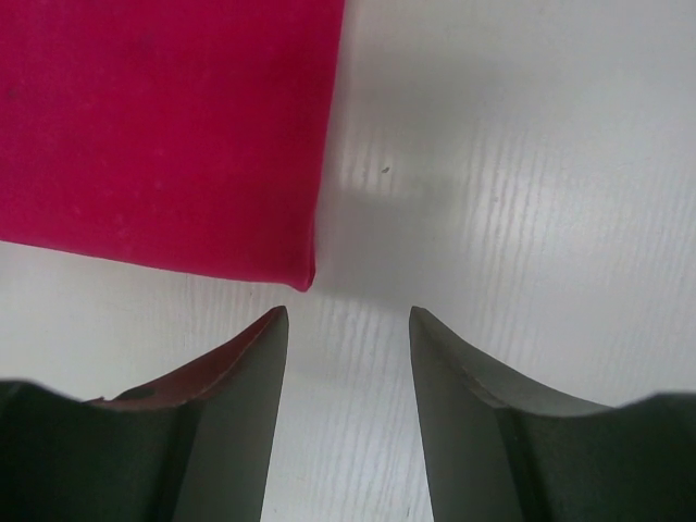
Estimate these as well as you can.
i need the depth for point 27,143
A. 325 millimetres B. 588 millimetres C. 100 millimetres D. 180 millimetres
D. 180 millimetres
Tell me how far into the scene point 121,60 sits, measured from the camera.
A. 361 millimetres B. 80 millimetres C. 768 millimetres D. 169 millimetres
D. 169 millimetres
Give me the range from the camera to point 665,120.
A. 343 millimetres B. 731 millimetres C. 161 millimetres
C. 161 millimetres
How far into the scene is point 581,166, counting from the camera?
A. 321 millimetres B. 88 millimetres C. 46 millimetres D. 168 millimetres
D. 168 millimetres
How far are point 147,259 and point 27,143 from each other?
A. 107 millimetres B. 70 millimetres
B. 70 millimetres
